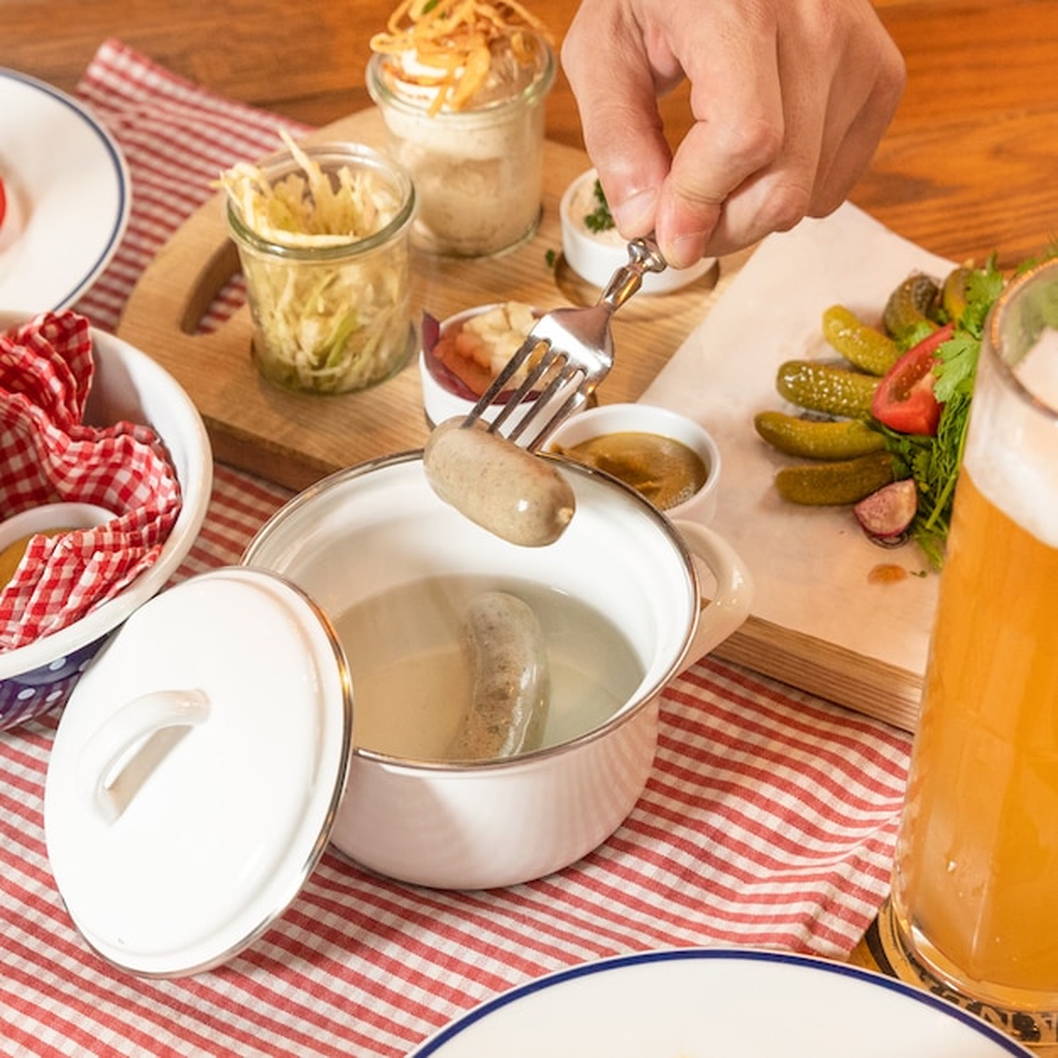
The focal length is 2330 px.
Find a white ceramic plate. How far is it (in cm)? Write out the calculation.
Position in the image: (717, 1014)
Opposite edges: (423, 1045), (1021, 1050)
Span in the image = sqrt((1021 - 423)^2 + (1050 - 1045)^2) = 598 px
Real span: about 19.3 cm
Distance from the camera = focal length * real span / span in the image = 2330 * 19.3 / 598 = 75.2 cm
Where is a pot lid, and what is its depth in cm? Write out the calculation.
Position in the image: (200, 771)
Opposite edges: (129, 970), (267, 575)
Span in the image = sqrt((267 - 129)^2 + (970 - 575)^2) = 418 px
Real span: about 14.0 cm
Distance from the camera = focal length * real span / span in the image = 2330 * 14.0 / 418 = 78.0 cm
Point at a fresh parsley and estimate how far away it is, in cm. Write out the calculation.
Position in the image: (954, 414)
Opposite edges: (927, 556), (991, 259)
Span in the image = sqrt((991 - 927)^2 + (556 - 259)^2) = 304 px
Real span: about 12.4 cm
Distance from the camera = focal length * real span / span in the image = 2330 * 12.4 / 304 = 95.0 cm
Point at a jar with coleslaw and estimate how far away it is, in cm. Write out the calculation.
Position in the image: (325, 262)
Opposite edges: (308, 147), (342, 391)
Span in the image = sqrt((342 - 308)^2 + (391 - 147)^2) = 246 px
Real span: about 11.0 cm
Distance from the camera = focal length * real span / span in the image = 2330 * 11.0 / 246 = 104.2 cm
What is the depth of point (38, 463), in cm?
94.2
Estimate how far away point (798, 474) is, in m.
0.979
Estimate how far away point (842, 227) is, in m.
1.120
